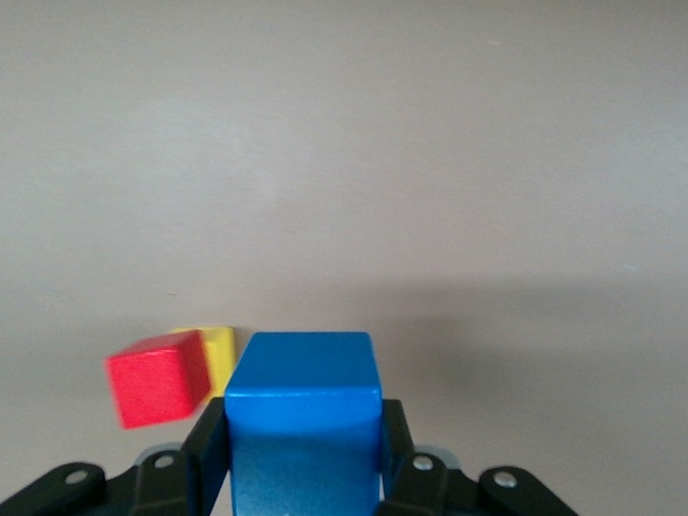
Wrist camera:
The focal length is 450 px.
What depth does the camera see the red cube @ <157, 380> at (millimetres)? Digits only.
278
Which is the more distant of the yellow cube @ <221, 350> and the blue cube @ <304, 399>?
yellow cube
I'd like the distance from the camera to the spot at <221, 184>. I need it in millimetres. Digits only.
372
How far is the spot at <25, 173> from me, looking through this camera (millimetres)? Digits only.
375
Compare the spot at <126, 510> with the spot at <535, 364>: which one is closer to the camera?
spot at <126, 510>
